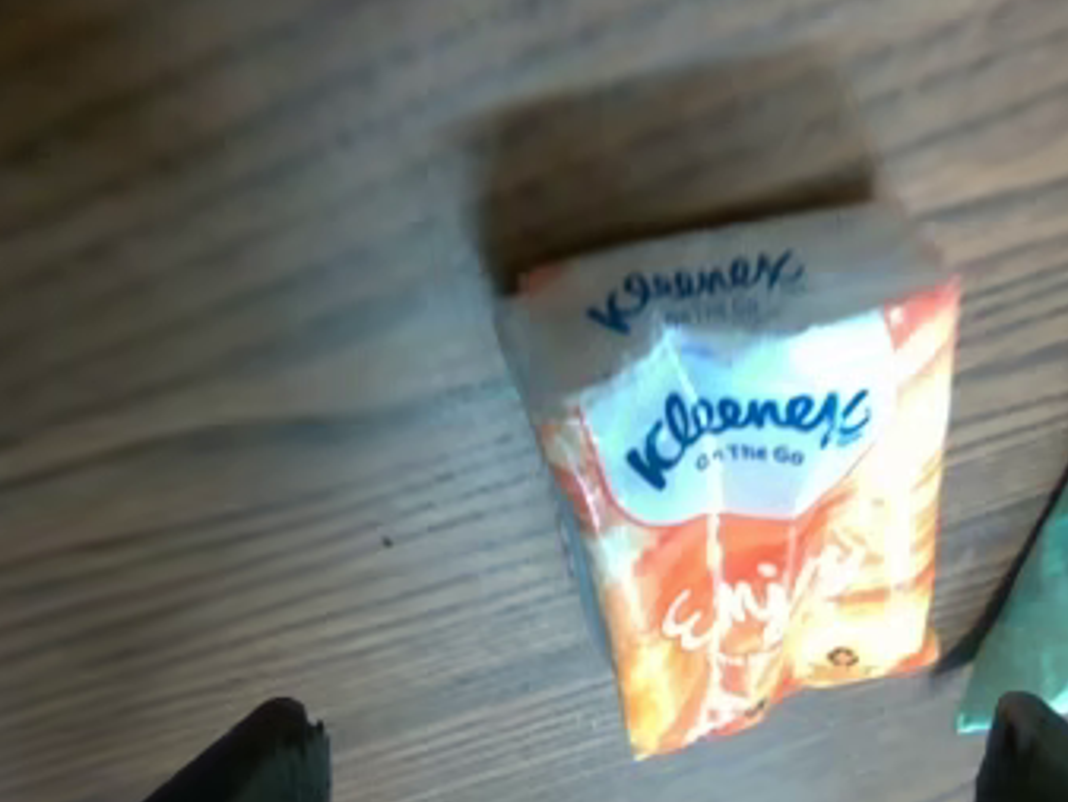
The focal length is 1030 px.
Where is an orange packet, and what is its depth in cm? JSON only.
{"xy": [733, 353], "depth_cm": 11.3}
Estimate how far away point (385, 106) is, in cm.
11.6
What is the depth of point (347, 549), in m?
0.157
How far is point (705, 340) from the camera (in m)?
0.113
